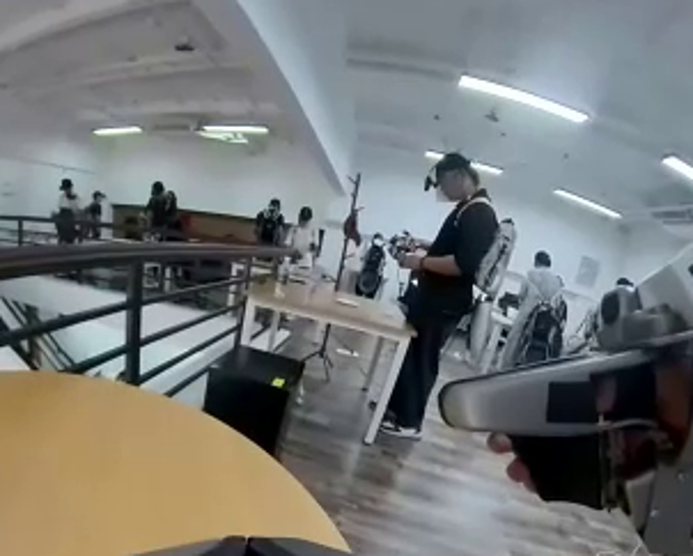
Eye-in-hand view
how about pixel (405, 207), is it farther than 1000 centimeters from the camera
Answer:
no
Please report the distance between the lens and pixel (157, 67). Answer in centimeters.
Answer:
about 473.4 centimeters
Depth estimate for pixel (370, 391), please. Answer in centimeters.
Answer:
about 297.0 centimeters
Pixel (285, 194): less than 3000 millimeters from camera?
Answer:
no
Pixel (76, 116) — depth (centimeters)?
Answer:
about 602.3 centimeters
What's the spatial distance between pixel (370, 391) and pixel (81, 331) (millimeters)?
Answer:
about 3847 millimeters
